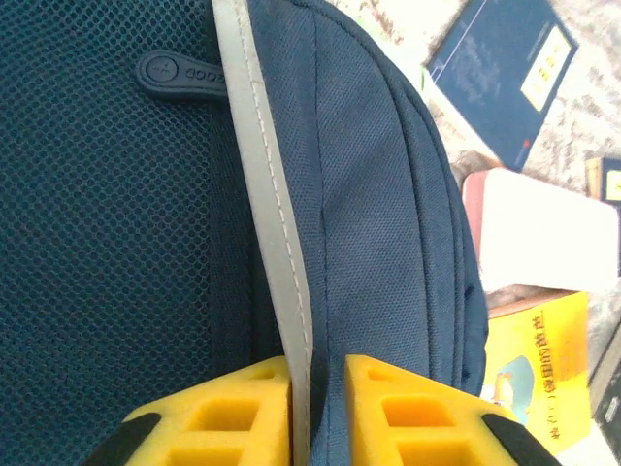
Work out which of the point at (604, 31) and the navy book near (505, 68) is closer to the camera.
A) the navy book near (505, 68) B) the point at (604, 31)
A
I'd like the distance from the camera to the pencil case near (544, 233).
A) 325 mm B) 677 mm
A
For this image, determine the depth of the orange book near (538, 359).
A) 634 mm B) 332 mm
B
